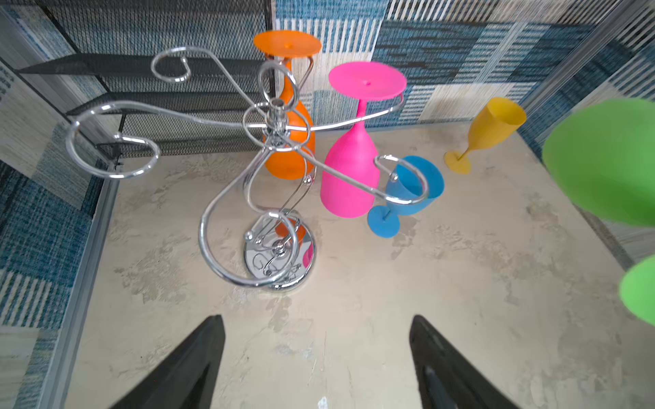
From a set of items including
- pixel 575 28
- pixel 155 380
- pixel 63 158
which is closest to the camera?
pixel 155 380

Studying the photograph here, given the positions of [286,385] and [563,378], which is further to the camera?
[563,378]

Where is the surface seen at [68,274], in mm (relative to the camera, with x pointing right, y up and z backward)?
(-476, -140, -444)

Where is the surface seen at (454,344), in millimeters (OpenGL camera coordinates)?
(257, -251, -419)

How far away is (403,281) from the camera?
1.527ft

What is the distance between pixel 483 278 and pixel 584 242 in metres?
0.31

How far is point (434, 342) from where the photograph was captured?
0.263 feet

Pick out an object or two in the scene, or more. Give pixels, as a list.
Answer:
- blue glass (415, 191)

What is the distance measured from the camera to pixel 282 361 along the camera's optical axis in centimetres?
38.3

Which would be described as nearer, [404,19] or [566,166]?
[566,166]

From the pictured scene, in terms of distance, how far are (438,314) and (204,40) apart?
662 millimetres

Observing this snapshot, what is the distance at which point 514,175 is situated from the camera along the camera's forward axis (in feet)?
2.08

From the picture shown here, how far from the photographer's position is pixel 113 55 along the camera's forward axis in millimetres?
420

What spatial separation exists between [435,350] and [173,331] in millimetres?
449

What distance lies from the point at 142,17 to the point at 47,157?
30.3cm

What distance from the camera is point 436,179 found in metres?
0.40

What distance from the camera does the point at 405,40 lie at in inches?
19.89

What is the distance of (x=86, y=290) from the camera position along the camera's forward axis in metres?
0.41
